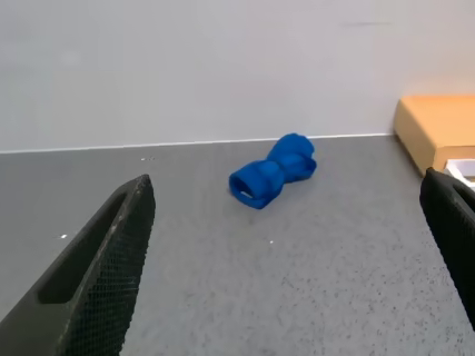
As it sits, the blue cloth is 5 centimetres tall.
